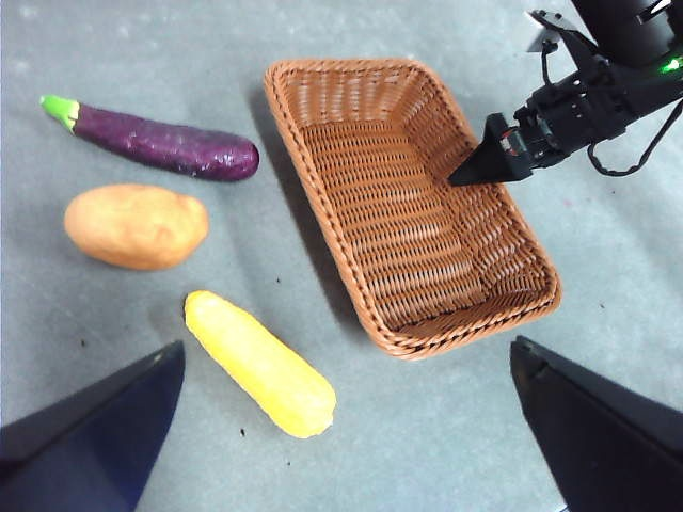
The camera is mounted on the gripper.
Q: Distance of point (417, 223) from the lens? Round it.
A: 48 centimeters
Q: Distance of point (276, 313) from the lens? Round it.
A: 39 centimeters
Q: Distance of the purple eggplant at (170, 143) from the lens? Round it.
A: 40 centimeters
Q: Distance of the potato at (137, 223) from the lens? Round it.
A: 33 centimeters
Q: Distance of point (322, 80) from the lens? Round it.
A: 47 centimeters
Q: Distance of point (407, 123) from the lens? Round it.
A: 54 centimeters
